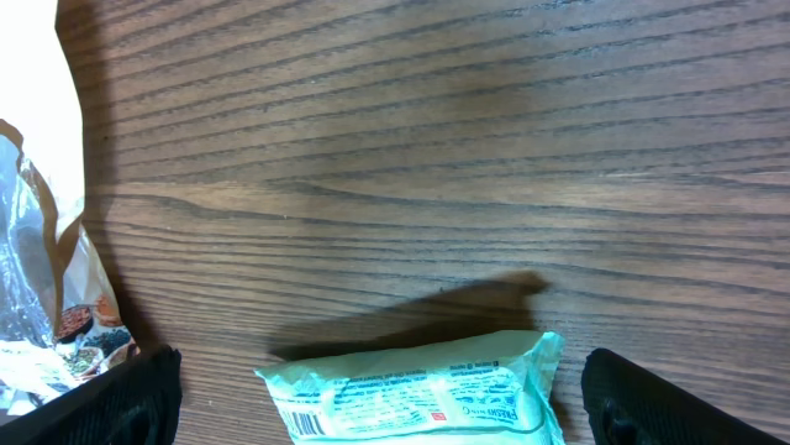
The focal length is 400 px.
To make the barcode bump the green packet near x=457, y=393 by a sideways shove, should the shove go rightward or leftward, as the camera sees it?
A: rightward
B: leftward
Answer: A
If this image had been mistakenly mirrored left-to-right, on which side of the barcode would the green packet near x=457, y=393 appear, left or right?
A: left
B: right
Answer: A
